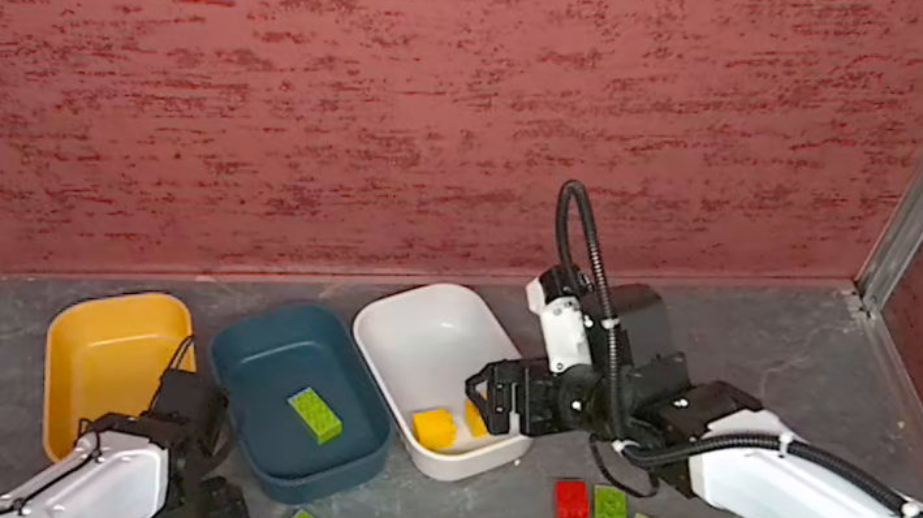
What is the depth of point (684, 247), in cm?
123.9
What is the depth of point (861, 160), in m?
1.13
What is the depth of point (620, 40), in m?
1.00
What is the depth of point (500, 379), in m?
0.83
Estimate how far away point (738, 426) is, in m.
0.65
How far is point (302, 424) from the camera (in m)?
1.07
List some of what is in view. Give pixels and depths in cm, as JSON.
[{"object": "yellow brick", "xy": [434, 428], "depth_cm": 105.6}, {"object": "green brick near left base", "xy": [324, 426], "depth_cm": 107.3}, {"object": "green brick right upright", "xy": [611, 504], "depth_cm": 101.2}, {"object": "teal plastic bin", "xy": [264, 358], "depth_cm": 114.4}, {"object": "red brick right upright", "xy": [572, 497], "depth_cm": 99.4}]
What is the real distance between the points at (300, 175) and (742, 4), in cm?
51.8
